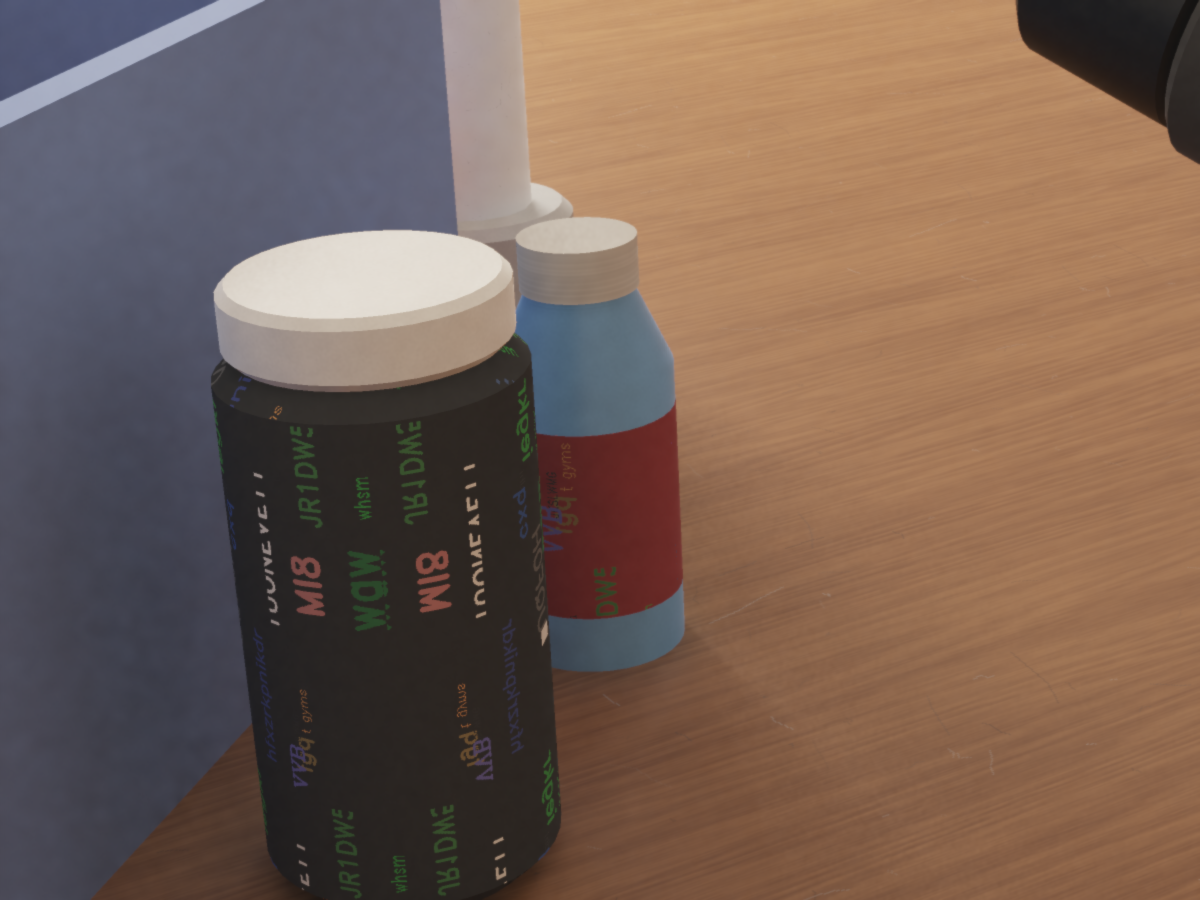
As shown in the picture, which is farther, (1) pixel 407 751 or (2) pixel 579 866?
(2) pixel 579 866

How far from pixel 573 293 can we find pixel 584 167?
0.481 metres

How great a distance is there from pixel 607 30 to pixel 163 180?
2.643ft

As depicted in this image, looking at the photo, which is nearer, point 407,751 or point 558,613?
point 407,751

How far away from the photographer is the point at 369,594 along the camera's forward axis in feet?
1.510

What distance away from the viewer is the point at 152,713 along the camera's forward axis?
52.9cm

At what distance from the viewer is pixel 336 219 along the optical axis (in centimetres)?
60.4

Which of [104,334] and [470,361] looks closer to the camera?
[470,361]

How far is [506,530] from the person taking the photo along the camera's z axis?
1.541 feet

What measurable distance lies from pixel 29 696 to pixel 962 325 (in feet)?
1.415

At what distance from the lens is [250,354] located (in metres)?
0.452

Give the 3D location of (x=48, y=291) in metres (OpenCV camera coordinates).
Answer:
(-0.112, -0.032, 0.473)

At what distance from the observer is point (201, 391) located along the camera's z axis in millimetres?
540

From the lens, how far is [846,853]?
510 millimetres

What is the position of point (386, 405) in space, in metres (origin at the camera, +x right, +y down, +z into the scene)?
(-0.041, -0.009, 0.448)

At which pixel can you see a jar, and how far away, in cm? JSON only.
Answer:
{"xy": [389, 563], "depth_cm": 45.8}

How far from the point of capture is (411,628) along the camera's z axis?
0.464m

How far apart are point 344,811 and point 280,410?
8.8cm
